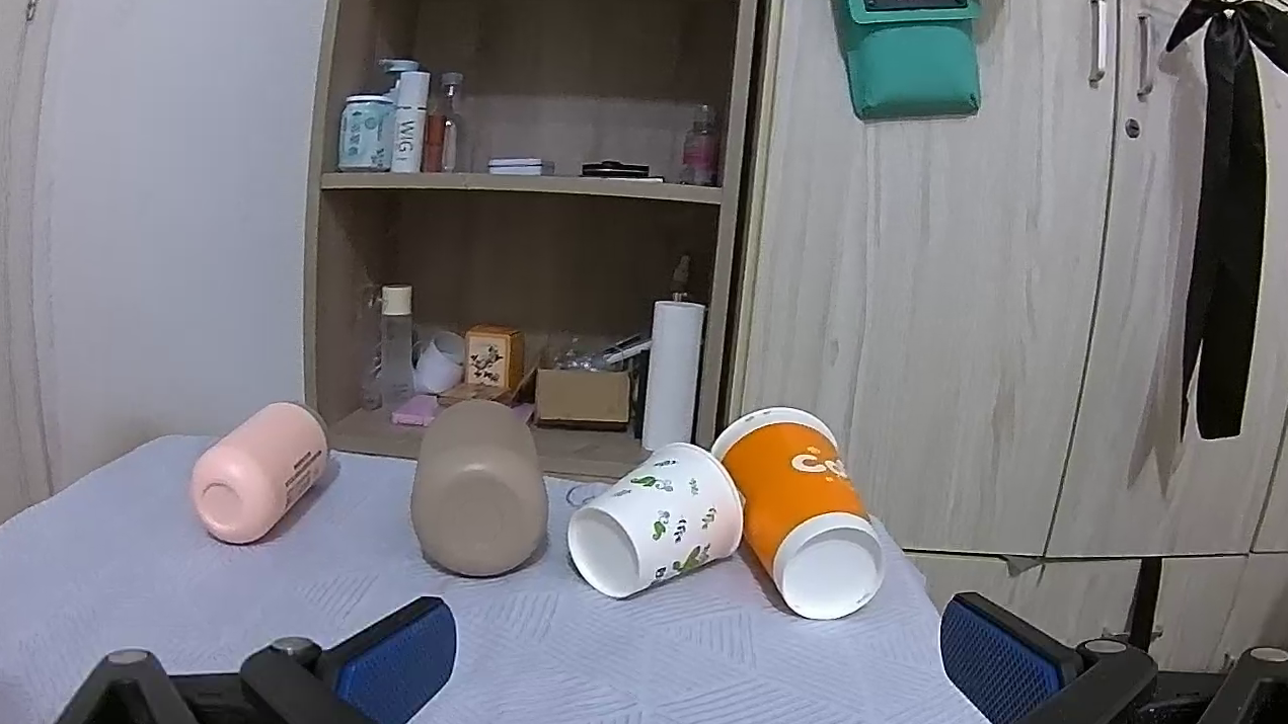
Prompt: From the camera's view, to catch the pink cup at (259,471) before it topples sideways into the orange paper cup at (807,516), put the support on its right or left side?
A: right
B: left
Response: A

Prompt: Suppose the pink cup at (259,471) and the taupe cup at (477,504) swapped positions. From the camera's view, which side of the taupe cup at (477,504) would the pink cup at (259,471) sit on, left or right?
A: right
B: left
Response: A

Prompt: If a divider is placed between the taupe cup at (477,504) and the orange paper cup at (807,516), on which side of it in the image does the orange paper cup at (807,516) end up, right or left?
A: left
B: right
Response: B

